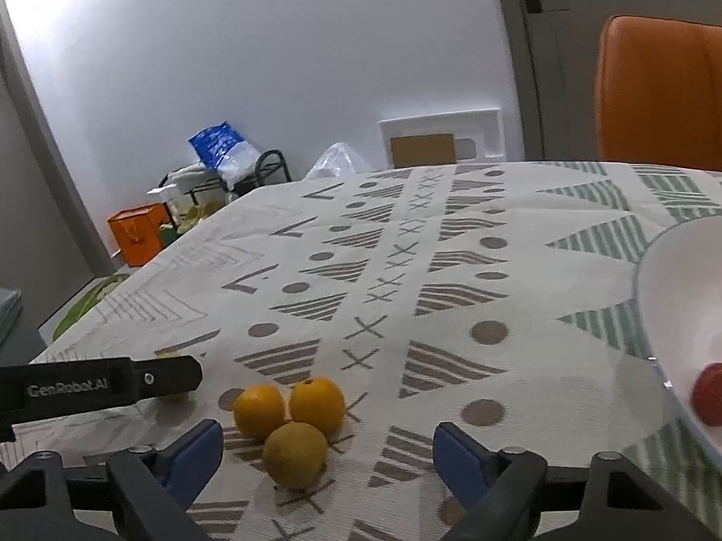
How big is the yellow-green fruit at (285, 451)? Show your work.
Real size ≈ 2.5 cm
Edges: (264, 444), (324, 465)
Apparent size = √((324 - 264)² + (465 - 444)²) = 64 px
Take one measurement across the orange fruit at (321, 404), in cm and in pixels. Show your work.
Real size ≈ 2.4 cm
Edges: (291, 390), (343, 415)
Apparent size = √((343 - 291)² + (415 - 390)²) = 58 px
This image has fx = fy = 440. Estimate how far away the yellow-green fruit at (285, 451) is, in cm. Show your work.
Depth = focal length · real size / apparent size = 440 · 2.5 / 64 = 17.2 cm
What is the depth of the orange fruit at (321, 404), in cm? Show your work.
Depth = focal length · real size / apparent size = 440 · 2.4 / 58 = 18.2 cm
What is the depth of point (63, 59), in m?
1.87
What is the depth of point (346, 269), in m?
0.30
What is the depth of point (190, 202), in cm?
195.9
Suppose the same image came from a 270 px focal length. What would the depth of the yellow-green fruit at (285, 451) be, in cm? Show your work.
Depth = focal length · real size / apparent size = 270 · 2.5 / 64 = 10.5 cm
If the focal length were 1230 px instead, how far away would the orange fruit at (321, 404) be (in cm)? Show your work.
Depth = focal length · real size / apparent size = 1230 · 2.4 / 58 = 50.9 cm
